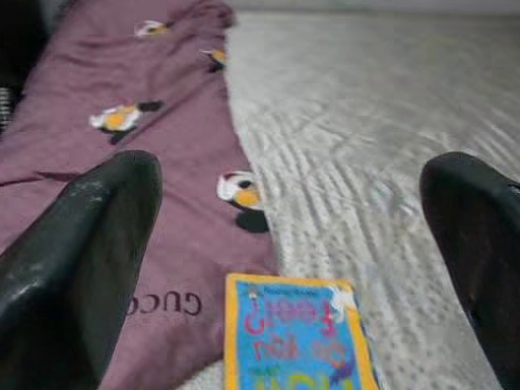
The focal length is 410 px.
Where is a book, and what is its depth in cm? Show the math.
Location: (294, 336)
Opposite edges: (224, 332), (364, 332)
Apparent span = 364 - 224 = 140 px
Actual span ≈ 16.1 cm
Distance from the camera = focal length · actual span / apparent span = 410 · 16.1 / 140 = 47.2 cm
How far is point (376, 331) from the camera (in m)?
0.487
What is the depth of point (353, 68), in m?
1.096
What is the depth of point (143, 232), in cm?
9.2
